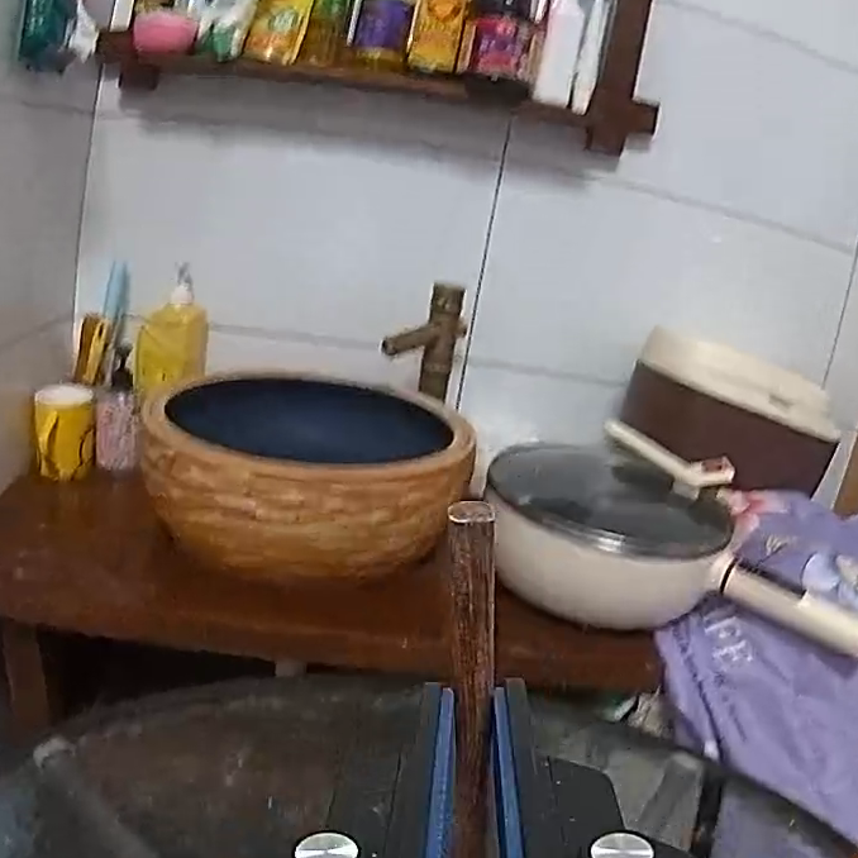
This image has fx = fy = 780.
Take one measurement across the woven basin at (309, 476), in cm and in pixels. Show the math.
Real span ≈ 34.4 cm
Opposite edges: (139, 464), (465, 496)
Apparent span = √((465 - 139)² + (496 - 464)²) = 328 px
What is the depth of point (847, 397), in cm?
120.7
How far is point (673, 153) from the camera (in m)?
1.027
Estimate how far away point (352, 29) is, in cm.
84.8
